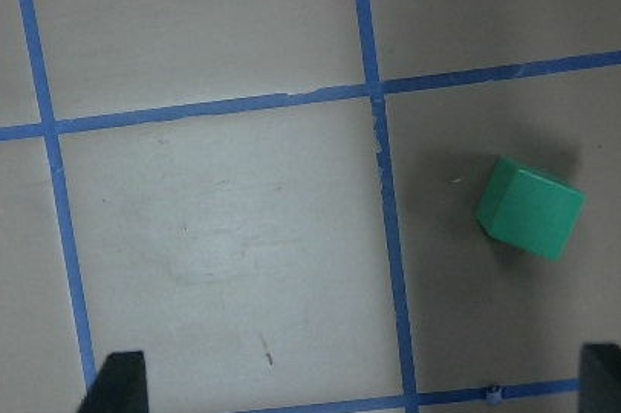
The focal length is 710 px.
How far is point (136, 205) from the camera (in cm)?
52.7
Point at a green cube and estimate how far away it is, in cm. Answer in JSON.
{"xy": [528, 208], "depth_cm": 46.3}
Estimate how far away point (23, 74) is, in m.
0.52
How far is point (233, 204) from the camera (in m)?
0.53
